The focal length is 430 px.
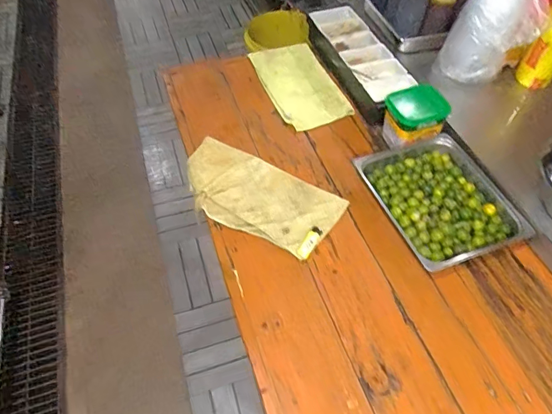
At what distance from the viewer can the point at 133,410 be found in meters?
1.472

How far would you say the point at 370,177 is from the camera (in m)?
1.032

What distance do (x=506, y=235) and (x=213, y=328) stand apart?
1.066m

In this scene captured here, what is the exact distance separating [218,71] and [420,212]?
74.1cm

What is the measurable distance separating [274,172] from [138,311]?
3.200ft

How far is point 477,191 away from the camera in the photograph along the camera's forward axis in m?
0.993

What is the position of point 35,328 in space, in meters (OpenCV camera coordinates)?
(-0.923, 0.467, 1.660)

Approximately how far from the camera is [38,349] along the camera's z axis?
5.244 ft

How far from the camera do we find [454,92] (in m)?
1.262

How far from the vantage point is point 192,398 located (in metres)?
1.468

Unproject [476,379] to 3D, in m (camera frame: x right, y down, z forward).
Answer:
(0.353, 0.304, 0.762)

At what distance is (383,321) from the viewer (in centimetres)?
83.0

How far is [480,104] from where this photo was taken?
1285 millimetres

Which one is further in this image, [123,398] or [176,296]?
[176,296]

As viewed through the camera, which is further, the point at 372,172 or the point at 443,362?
the point at 372,172

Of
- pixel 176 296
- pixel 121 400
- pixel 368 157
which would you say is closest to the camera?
pixel 368 157

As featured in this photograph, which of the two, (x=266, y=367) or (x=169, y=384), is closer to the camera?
(x=266, y=367)

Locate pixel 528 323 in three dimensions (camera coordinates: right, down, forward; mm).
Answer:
(488, 225, 833)

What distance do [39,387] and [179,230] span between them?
2.520 feet

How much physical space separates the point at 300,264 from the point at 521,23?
31.42 inches

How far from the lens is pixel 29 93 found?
2.424 metres

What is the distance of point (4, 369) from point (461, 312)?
1.549 m

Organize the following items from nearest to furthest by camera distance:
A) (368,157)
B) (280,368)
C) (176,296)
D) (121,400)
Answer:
(280,368)
(368,157)
(121,400)
(176,296)
